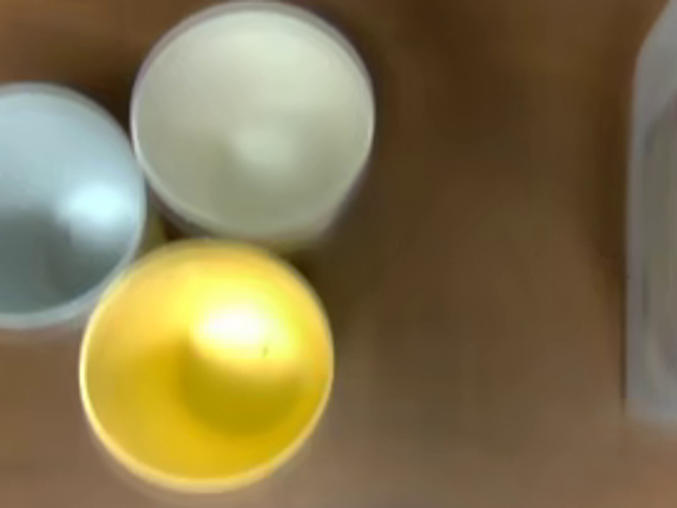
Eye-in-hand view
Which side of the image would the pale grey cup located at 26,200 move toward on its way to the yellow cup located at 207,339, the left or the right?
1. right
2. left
1

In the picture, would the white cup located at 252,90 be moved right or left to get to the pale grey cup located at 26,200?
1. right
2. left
2

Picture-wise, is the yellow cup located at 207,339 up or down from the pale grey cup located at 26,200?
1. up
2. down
2

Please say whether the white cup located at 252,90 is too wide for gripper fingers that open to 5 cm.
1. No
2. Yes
2

